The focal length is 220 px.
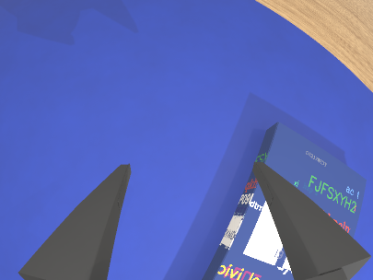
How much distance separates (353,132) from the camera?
301 mm

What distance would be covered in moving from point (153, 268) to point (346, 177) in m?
0.264

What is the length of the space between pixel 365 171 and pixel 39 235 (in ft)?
1.556

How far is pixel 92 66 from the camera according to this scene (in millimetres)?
270

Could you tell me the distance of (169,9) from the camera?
31.7 centimetres

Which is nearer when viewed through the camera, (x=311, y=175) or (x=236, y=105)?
(x=311, y=175)

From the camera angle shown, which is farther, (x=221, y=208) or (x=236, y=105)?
(x=236, y=105)

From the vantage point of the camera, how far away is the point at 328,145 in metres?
0.285

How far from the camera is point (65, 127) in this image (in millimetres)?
242

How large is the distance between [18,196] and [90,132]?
4.84 inches

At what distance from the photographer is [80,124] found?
246 mm

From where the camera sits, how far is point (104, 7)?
1.001 ft

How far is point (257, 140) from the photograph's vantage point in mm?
270

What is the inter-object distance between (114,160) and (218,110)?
0.138 metres

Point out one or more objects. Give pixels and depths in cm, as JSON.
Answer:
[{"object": "book", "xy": [254, 225], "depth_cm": 20.9}]

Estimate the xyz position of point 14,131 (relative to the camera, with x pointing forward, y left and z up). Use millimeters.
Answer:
(231, 224, 13)

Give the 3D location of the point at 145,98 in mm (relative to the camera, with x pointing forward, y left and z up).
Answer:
(266, 50, 50)
